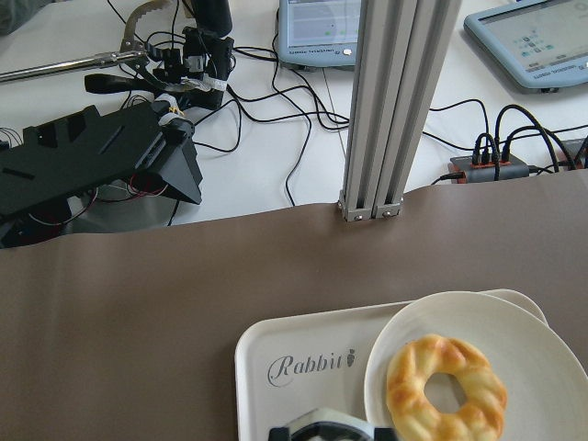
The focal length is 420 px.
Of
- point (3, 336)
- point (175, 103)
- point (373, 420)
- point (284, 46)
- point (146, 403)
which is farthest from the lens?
point (284, 46)

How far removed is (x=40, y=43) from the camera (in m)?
0.869

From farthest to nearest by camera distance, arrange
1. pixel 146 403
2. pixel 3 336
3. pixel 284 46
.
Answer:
pixel 284 46
pixel 3 336
pixel 146 403

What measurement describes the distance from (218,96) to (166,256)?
1.117ft

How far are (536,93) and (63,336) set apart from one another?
2.586 ft

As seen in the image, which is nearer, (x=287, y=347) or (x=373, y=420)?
(x=373, y=420)

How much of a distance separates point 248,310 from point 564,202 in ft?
1.261

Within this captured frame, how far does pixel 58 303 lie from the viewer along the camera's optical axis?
45.7cm

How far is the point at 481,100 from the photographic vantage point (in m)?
0.726

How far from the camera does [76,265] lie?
478mm

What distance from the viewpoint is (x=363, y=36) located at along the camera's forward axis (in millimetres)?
306

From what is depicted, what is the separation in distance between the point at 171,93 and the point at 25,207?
0.994 ft

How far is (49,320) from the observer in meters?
0.448

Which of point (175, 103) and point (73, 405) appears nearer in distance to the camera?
point (73, 405)

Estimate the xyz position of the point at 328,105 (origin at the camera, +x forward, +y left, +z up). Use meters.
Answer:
(0.736, -0.058, 0.198)

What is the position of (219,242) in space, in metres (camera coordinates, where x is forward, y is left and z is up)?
(0.488, 0.087, -0.026)

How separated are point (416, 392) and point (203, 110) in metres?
0.571

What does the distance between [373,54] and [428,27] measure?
40mm

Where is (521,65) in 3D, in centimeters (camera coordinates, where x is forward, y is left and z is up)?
(72.7, -38.8, 26.4)

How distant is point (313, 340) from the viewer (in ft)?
1.393

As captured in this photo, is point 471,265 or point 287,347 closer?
point 287,347

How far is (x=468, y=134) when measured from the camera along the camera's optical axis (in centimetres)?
68.9

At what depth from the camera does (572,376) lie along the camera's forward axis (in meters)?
0.377
